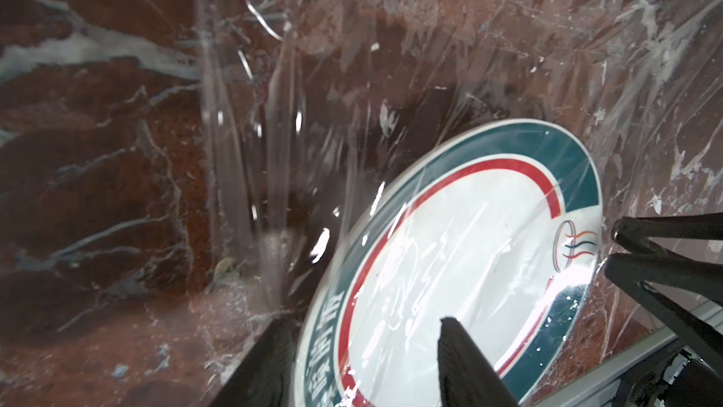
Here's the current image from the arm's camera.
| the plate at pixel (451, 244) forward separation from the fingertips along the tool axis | 5.0 cm |
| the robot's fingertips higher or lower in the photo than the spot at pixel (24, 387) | higher |
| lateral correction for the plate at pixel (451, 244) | right |
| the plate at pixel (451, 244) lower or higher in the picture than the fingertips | higher |
